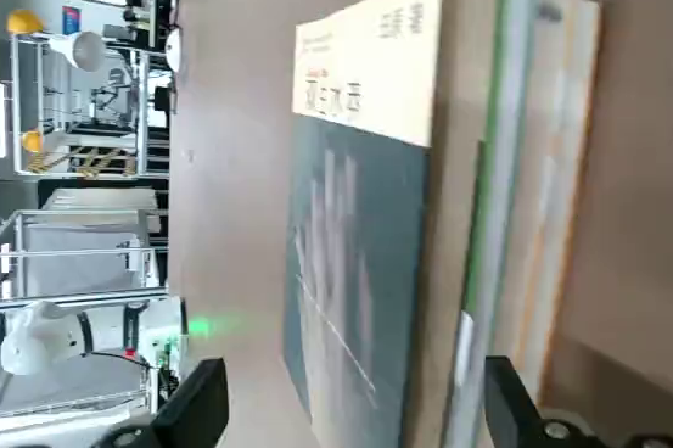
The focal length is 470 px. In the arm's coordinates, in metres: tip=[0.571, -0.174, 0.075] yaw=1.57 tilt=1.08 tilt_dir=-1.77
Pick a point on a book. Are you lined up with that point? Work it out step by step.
Book: pixel (365, 60)
Spot straight below the gripper: (398, 355)
Gap right in the picture ≈ -0.018 m
Gap up in the picture ≈ 0.109 m
Picture right, in the arm's axes = (cos(yaw), sin(yaw)) = (cos(1.57), sin(1.57)) = (0.001, 1.000)
Picture up, in the arm's axes = (-sin(yaw), cos(yaw)) = (-1.000, 0.001)
Move = gap right × picture right + gap up × picture up = -0.018 × (0.001, 1.000) + 0.109 × (-1.000, 0.001) = (-0.109, -0.018) m
Target = tip + move = (0.571, -0.174) + (-0.109, -0.018) = (0.462, -0.192) m
Distance to move = √((-0.109)² + (-0.018)²) = 0.110 m
Lined up (within 0.02 m)? 0.110 ≥ 0.02, so no
